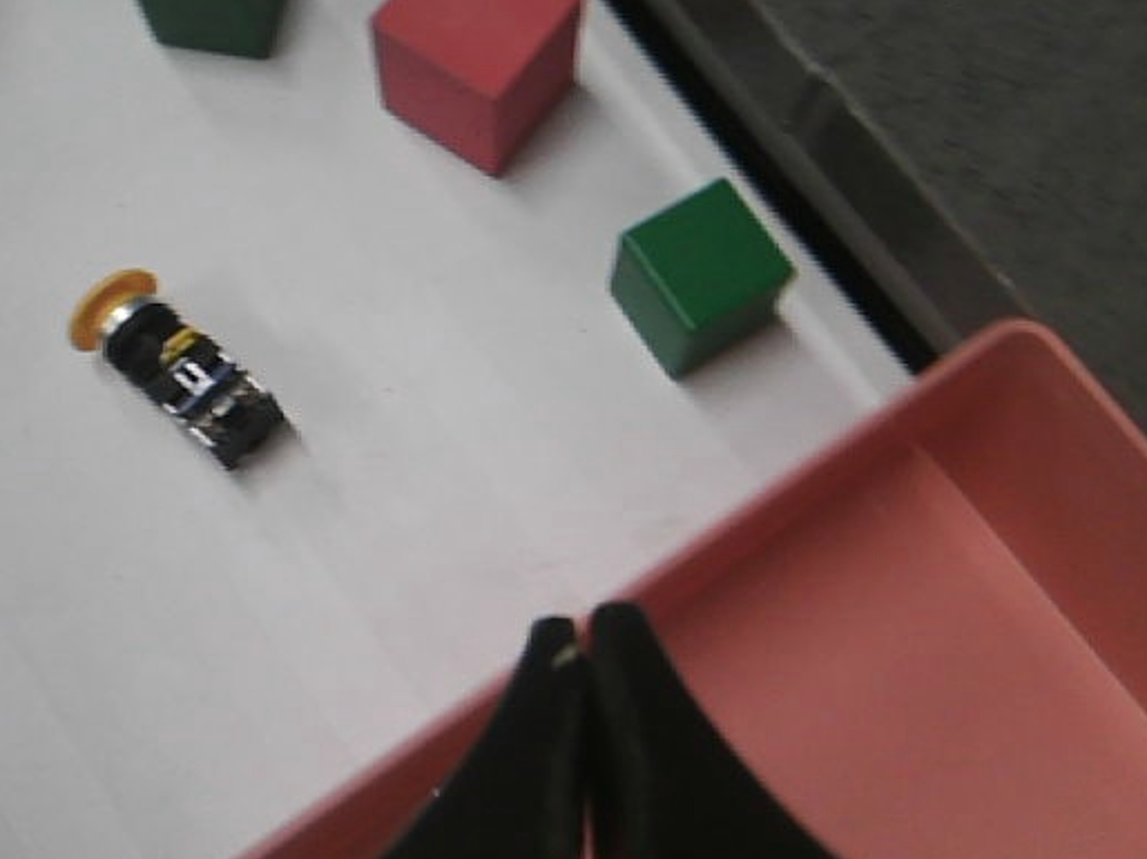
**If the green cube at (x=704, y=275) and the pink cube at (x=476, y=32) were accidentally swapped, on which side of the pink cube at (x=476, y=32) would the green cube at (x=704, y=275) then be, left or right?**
left

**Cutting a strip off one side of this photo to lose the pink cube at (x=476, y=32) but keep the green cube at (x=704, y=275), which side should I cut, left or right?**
left

